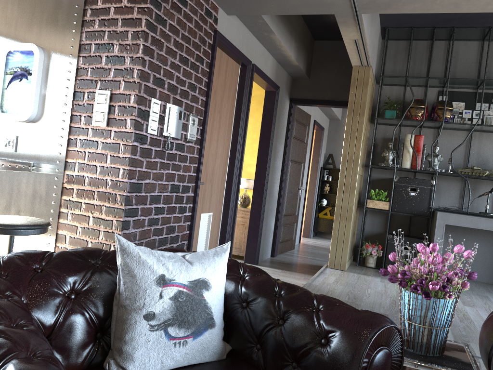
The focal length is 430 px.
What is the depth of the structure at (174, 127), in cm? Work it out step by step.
Edges: (173, 104), (168, 150)
Actual size ≈ 37.5 cm
Size in pixels = √((173 - 168)² + (150 - 104)²) = 46 px
Depth = focal length · actual size / size in pixels = 430 · 37.5 / 46 = 350.5 cm
